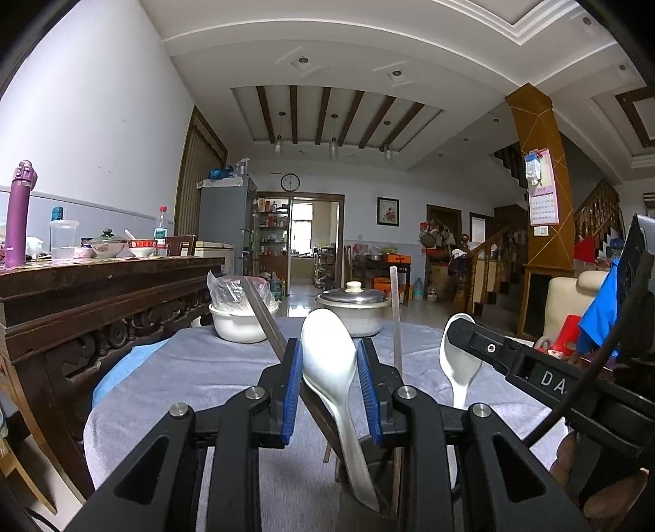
How much farther off is the desk at pixel column 196, row 368 than the white spoon at pixel column 327, row 360? In centimeters, please. Round it. Format: JSON
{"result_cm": 30}
Length of the straight line joining the white bowl at pixel column 239, row 323 and the white spoon at pixel column 327, row 360? In centimeters, please. Round it. Format: JSON
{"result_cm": 49}
Which of the fridge at pixel column 229, row 221 and the white bowl at pixel column 239, row 323 is at the greater distance from the camera? Format: JSON
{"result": "fridge"}
Could you estimate how far the surface at column 202, row 132 is from the camera? In centimeters, please. Round it. Format: JSON
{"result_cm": 260}
Estimate the distance that separates the desk at pixel column 196, row 368 and the fridge at pixel column 229, row 221. In centimeters, please. Round it. Format: JSON
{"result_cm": 284}
The surface at column 494, row 118 — depth? In centimeters, please. Round it. Format: JSON
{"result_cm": 240}
